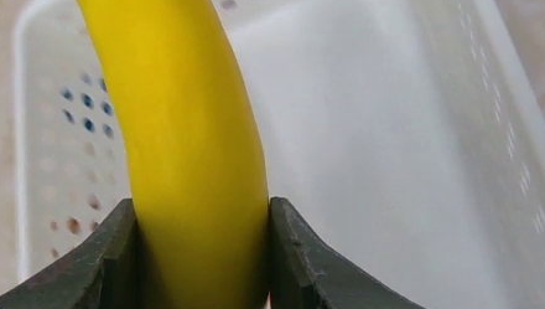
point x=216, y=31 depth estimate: 4.9 in
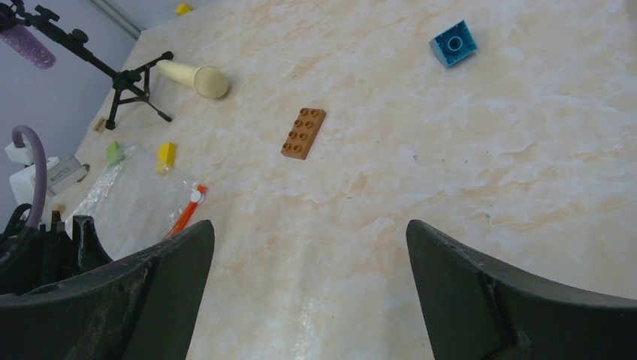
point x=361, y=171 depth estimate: 13.0 in
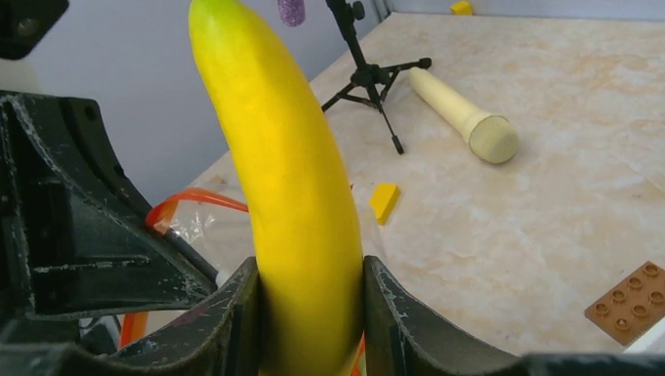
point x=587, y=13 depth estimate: 23.7 in
